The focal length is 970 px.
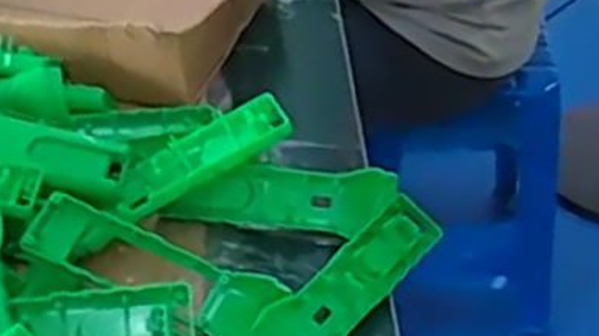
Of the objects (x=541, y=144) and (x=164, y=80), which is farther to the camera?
(x=541, y=144)

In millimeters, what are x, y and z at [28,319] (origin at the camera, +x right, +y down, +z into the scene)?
(-149, 84, 550)

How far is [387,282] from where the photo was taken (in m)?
0.631

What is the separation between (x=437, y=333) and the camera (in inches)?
60.61

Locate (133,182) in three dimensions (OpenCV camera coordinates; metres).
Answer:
(-0.109, 0.009, 0.652)

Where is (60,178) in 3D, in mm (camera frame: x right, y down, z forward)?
(-158, 7, 657)

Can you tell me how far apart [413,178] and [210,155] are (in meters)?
1.138

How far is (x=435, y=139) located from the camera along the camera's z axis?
5.510 ft

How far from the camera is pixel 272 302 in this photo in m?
0.586

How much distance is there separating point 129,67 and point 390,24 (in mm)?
501

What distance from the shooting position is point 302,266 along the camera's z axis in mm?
663

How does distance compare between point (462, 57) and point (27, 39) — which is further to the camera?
point (462, 57)

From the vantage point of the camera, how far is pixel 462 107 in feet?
4.244

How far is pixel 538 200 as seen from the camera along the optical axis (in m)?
1.489

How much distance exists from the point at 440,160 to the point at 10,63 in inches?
43.63

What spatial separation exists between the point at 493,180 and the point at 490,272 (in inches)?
10.49

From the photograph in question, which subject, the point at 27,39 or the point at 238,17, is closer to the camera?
the point at 27,39

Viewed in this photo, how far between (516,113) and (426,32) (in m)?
0.225

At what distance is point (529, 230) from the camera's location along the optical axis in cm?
151.8

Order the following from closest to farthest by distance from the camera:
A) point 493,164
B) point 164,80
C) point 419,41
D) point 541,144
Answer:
point 164,80 < point 419,41 < point 541,144 < point 493,164

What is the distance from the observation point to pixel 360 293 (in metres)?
0.612

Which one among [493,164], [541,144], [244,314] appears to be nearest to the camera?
[244,314]

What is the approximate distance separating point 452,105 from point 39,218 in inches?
30.44
